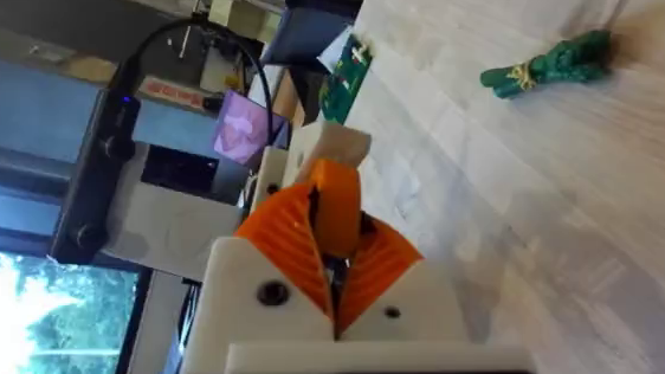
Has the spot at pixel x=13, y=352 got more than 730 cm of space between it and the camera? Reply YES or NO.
NO
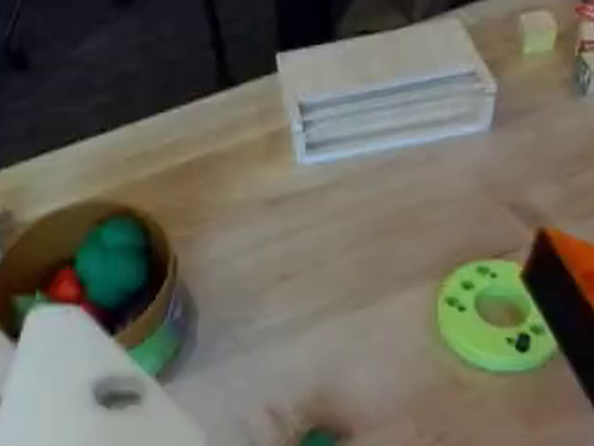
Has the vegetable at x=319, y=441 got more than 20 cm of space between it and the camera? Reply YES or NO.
YES
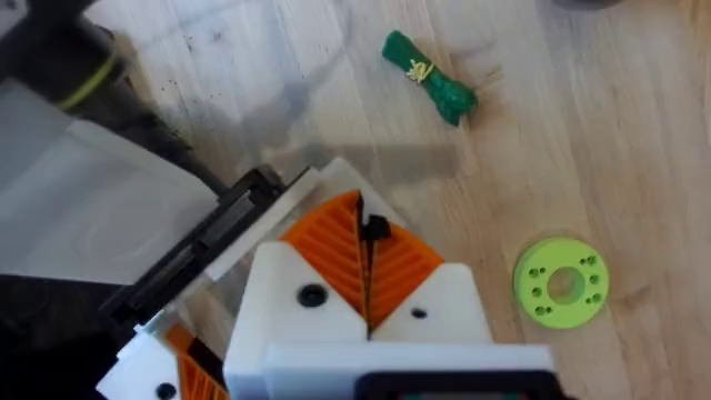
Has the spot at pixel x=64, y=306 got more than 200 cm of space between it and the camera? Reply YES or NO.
NO
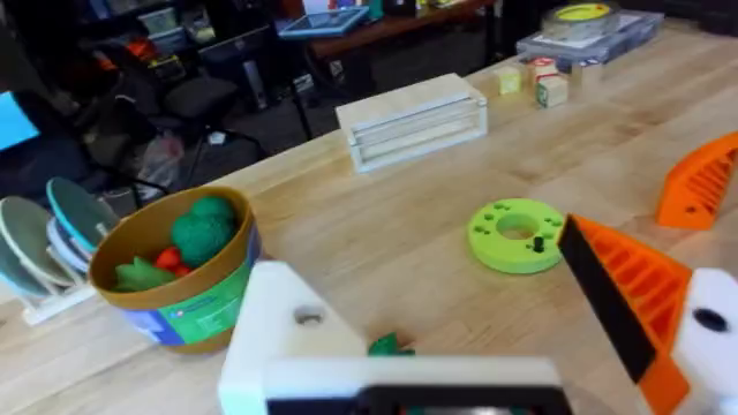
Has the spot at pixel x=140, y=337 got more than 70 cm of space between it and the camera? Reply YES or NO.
NO
